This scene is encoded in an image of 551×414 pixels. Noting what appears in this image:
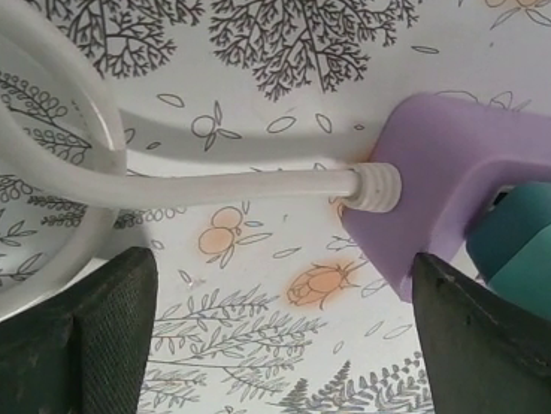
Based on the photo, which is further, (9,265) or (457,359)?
(9,265)

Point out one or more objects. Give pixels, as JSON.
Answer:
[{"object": "white cable", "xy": [238, 184]}]

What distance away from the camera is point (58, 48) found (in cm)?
10.5

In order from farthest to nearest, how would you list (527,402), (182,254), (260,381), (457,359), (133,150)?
(260,381), (182,254), (133,150), (457,359), (527,402)

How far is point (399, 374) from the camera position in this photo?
25.1cm

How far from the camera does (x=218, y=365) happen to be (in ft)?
0.643

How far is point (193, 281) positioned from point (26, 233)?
0.049 m

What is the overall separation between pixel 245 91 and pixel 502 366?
0.082m

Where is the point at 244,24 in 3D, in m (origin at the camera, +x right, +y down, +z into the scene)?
(-0.007, -0.040, 0.126)

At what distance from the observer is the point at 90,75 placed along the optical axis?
11.2 centimetres

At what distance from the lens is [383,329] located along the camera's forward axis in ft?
0.736

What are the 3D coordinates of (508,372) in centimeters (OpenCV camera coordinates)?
(3.3, 2.4, 8.3)

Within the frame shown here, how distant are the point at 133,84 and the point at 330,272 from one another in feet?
0.310

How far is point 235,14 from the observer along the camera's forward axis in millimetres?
123

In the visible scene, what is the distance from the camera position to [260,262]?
0.569 feet

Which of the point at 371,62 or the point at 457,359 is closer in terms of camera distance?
the point at 457,359

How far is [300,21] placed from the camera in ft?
0.428

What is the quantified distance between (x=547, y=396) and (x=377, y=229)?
0.298ft
